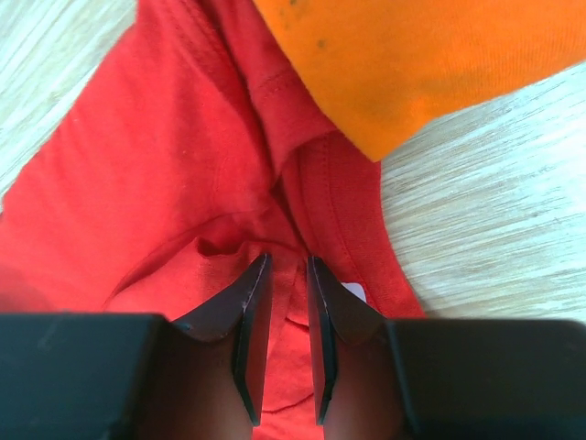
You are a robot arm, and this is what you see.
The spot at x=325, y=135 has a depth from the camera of 12.3cm.
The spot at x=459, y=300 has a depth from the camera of 13.9cm.
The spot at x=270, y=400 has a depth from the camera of 18.8cm.
